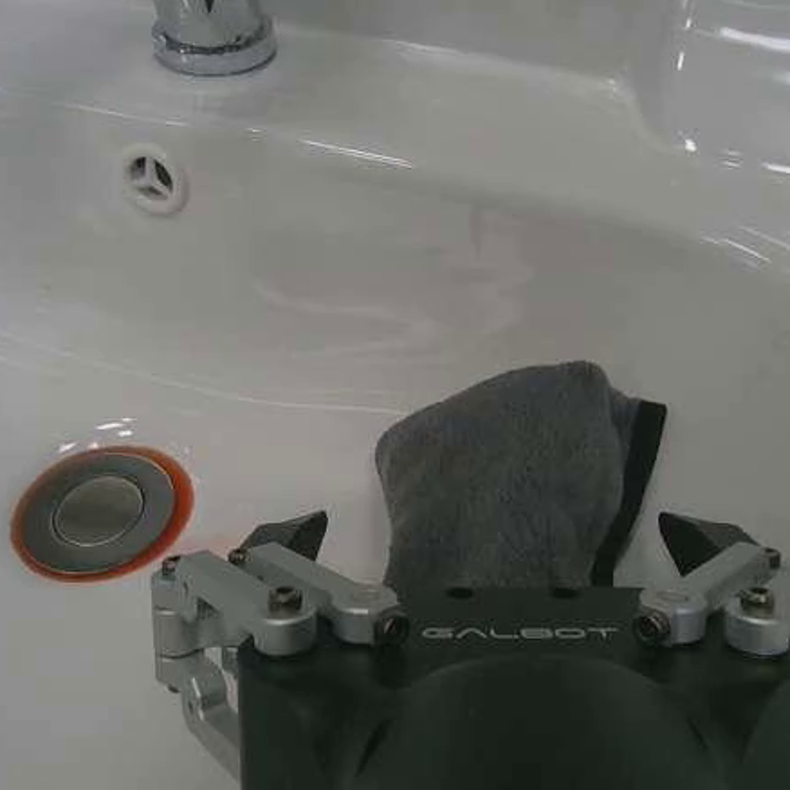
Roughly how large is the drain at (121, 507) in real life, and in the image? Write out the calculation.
Real size ~ 7.1 cm
Edges: (14, 534), (190, 490)
Apparent size = sqrt((190 - 14)**2 + (534 - 490)**2) = 181 px
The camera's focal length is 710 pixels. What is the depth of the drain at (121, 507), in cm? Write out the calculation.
Distance = focal length * real size / apparent size = 710 * 7.1 / 181 = 27.9 cm
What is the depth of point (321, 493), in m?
0.29
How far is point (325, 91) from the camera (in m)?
0.29
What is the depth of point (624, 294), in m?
0.24
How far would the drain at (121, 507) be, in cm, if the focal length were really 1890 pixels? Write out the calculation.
Distance = focal length * real size / apparent size = 1890 * 7.1 / 181 = 74.1 cm
